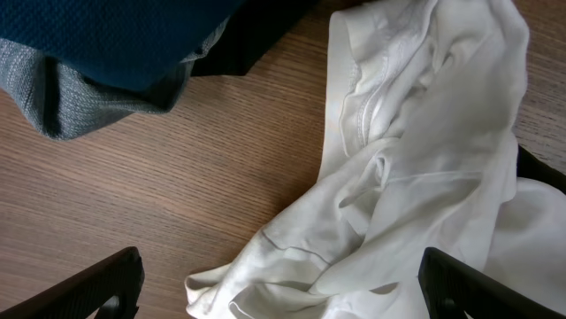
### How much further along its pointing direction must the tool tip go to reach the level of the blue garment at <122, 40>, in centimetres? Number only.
1.6

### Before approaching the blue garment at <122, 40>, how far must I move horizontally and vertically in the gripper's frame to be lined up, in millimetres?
45 left, 67 up

